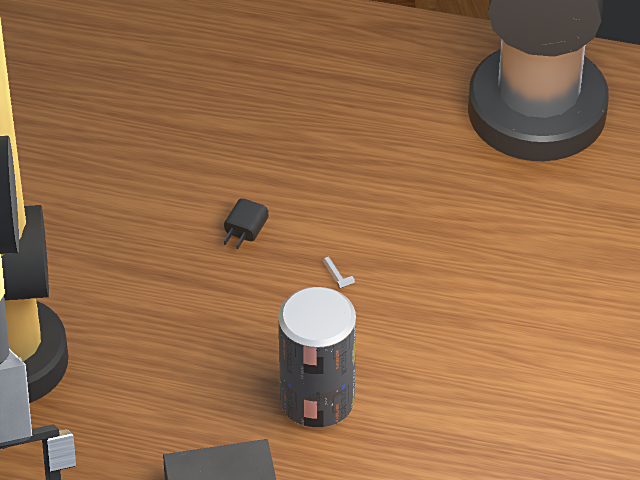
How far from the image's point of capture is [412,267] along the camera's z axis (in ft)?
7.80

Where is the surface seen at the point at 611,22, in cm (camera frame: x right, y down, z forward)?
(41.7, -31.1, 367.6)

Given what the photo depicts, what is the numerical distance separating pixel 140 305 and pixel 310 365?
0.23 meters

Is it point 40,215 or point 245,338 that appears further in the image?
point 245,338

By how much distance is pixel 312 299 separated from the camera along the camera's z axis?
7.197ft

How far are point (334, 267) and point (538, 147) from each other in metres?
0.24

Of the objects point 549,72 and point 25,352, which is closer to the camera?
point 25,352

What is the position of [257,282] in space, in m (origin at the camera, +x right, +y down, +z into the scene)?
(-0.058, 0.039, 2.366)

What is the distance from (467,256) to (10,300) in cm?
44.6

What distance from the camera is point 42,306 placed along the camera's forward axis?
2.30 m

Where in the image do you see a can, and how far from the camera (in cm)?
[317, 357], 217.6 cm

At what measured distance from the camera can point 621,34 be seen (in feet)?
12.01

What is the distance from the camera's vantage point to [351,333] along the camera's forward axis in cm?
217.9

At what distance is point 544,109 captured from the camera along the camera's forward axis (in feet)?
8.03

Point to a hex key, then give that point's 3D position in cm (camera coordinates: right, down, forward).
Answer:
[337,275], at (1.6, 3.3, 236.2)

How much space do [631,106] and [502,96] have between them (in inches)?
5.40

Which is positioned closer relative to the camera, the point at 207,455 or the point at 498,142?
the point at 207,455

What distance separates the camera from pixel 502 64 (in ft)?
8.02

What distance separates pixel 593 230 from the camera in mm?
2407
